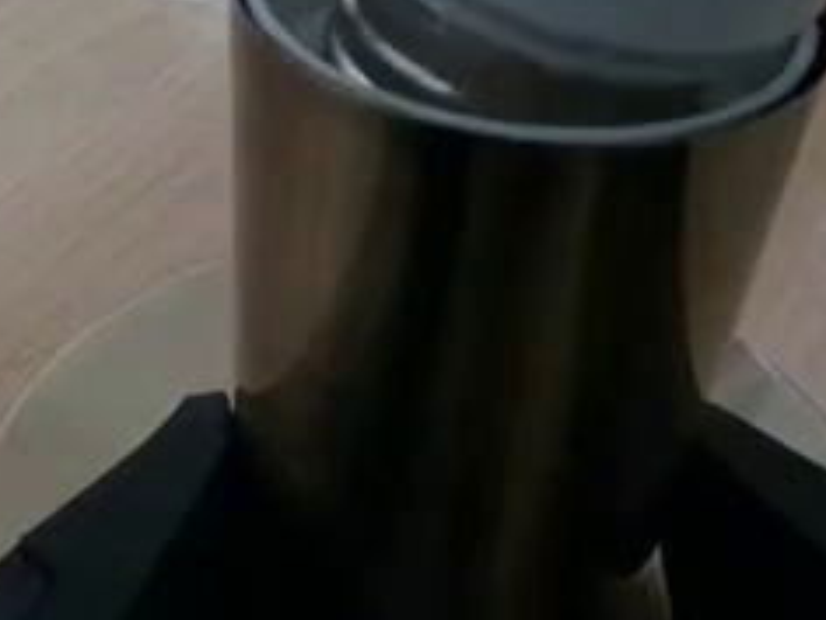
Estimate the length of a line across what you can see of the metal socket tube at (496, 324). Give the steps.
True span ~ 3.5 cm
Endpoints: (235, 254), (705, 380)
Span in the image = sqrt((705 - 235)**2 + (380 - 254)**2) = 487 px
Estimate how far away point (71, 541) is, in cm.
7.4
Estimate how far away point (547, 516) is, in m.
0.084
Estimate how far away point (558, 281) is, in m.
0.069
